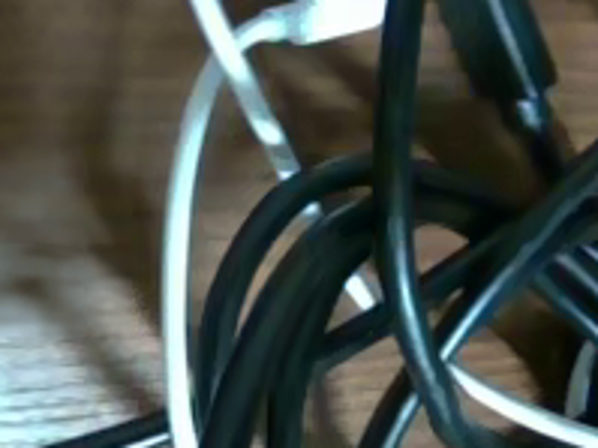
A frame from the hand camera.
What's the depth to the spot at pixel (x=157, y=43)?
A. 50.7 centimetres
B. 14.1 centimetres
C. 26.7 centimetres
B. 14.1 centimetres

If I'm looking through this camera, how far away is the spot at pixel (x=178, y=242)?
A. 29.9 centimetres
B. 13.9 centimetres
B. 13.9 centimetres

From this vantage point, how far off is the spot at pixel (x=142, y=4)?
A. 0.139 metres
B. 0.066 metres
A. 0.139 metres

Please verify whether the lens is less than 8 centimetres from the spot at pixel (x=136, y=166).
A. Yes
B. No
B. No

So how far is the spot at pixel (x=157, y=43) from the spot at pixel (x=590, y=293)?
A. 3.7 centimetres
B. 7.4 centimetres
B. 7.4 centimetres

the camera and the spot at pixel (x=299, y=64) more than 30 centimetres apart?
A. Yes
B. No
B. No

